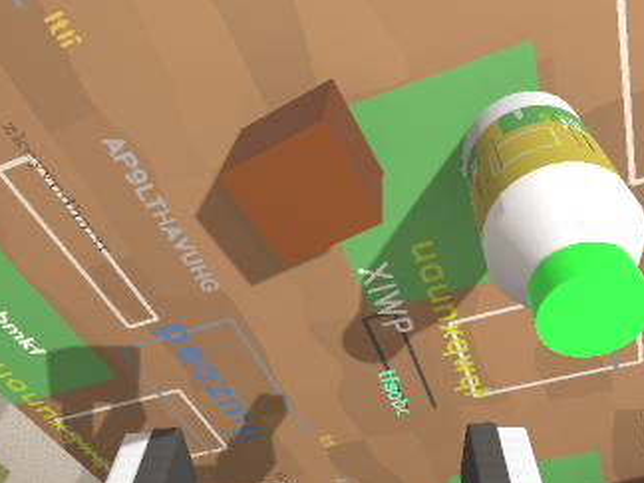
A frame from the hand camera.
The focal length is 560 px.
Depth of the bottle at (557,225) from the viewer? 15.0 centimetres
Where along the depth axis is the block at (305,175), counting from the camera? 19.7 centimetres
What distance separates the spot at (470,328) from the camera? 28.1 centimetres
